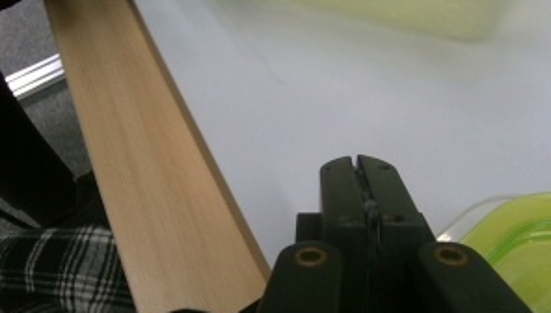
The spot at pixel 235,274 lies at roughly 0.17m from the camera.
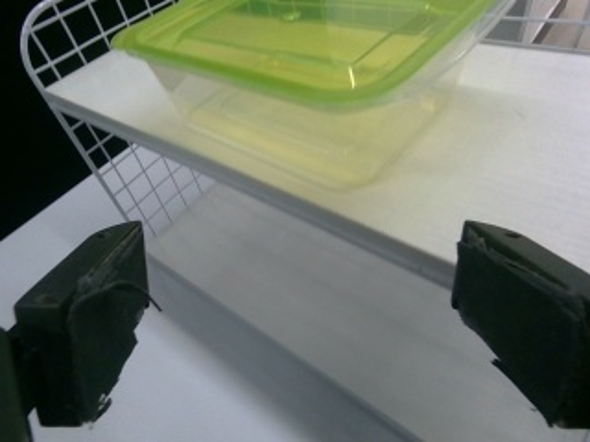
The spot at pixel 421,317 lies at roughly 0.32m from the camera.
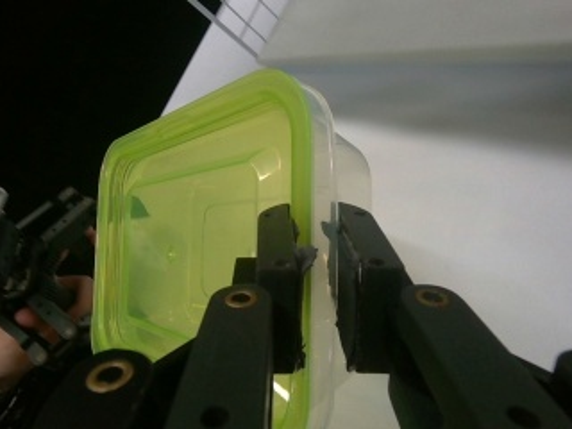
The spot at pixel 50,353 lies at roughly 0.26m from the camera.
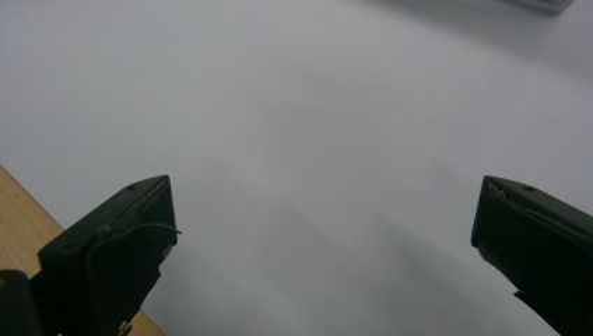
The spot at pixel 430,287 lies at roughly 0.12m from the camera.
